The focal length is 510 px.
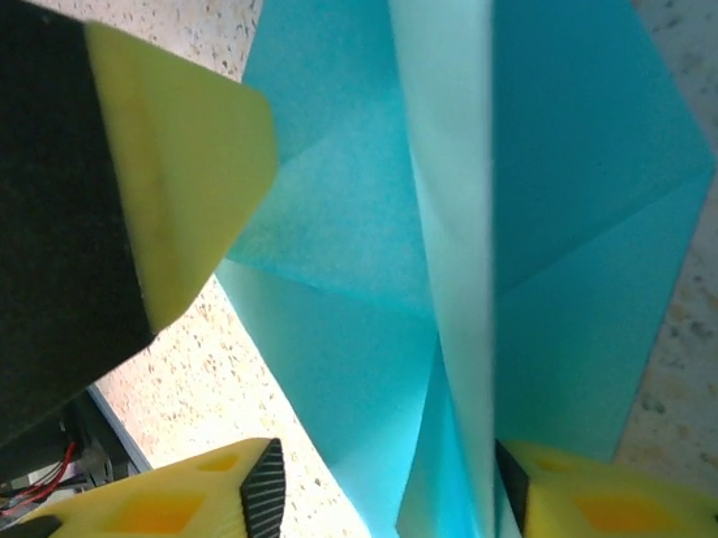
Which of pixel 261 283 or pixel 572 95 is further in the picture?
pixel 261 283

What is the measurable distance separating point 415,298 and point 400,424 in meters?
0.03

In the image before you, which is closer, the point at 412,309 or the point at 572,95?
the point at 572,95

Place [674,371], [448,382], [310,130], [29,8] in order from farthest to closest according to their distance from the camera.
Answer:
[310,130] → [448,382] → [674,371] → [29,8]

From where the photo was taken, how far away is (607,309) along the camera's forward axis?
0.267ft

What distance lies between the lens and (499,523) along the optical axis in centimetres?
8.0

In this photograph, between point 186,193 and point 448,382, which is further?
point 448,382

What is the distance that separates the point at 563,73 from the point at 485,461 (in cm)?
6.5

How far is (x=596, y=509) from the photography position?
0.217 ft

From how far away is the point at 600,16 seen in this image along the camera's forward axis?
2.88 inches

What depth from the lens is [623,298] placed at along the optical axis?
0.08 metres

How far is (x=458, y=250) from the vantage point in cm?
9.7

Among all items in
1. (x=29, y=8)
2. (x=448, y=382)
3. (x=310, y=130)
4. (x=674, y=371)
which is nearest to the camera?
(x=29, y=8)

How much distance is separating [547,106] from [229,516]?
75 millimetres

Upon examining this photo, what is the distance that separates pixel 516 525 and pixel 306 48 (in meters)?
0.11

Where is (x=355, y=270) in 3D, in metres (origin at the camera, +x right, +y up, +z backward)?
(-0.001, 0.000, -0.124)

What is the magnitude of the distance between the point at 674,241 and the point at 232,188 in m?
0.07

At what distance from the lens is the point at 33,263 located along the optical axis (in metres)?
0.05

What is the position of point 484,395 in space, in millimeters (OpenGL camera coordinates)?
(23, -23, -92)

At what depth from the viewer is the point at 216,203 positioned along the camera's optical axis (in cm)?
7.0

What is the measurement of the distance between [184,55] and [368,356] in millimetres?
120

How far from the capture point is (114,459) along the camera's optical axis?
0.33m

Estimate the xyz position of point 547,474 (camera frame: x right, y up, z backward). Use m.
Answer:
(0.027, -0.029, -0.071)
